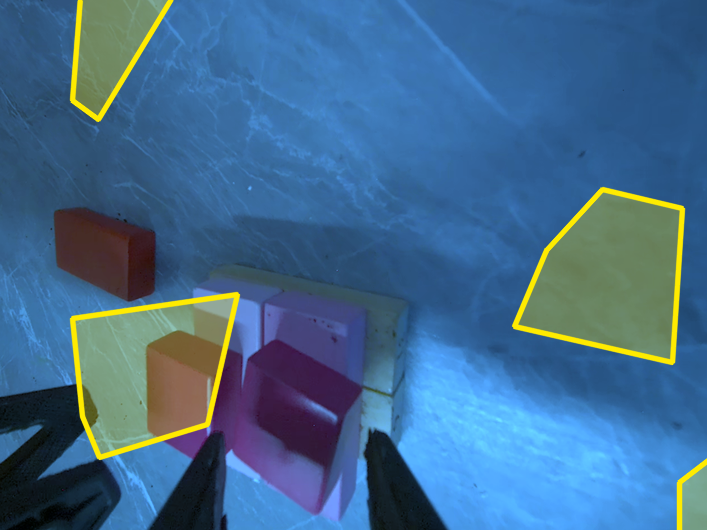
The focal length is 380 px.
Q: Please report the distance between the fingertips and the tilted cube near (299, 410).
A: 0.009 m
